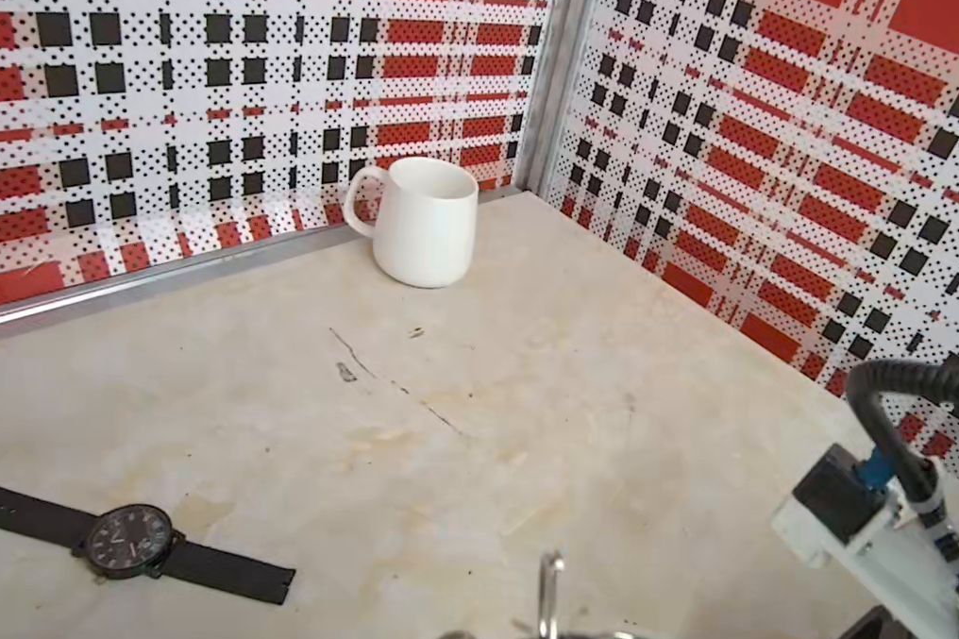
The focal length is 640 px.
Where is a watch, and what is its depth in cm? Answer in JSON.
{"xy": [126, 542], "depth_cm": 34.1}
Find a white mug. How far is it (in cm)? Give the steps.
Location: (422, 231)
Edge pixels: (403, 283), (414, 157)
Size in the image = √((414 − 403)² + (283 − 157)²) = 126 px
Real size ≈ 11.4 cm
Depth = focal length × real size / size in the image = 640 × 11.4 / 126 = 57.9 cm
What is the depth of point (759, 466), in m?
0.53
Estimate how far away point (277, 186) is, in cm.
62.3
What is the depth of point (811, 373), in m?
0.73
